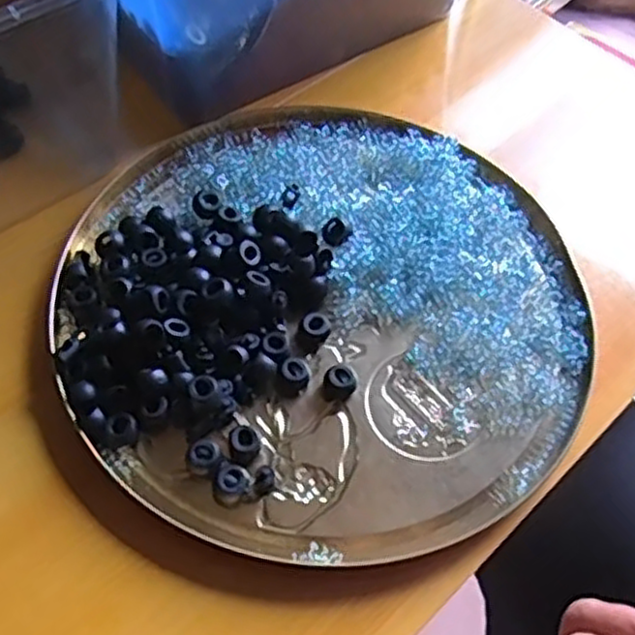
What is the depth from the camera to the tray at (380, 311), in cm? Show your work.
Edge pixels: (47, 336), (595, 336)
Actual size across the line of sight ≈ 30.9 cm
Size in the image = 595 − 47 = 548 px
Focal length ≈ 750 px
Depth = focal length × actual size ÷ size in the image = 750 × 30.9 ÷ 548 = 42.3 cm
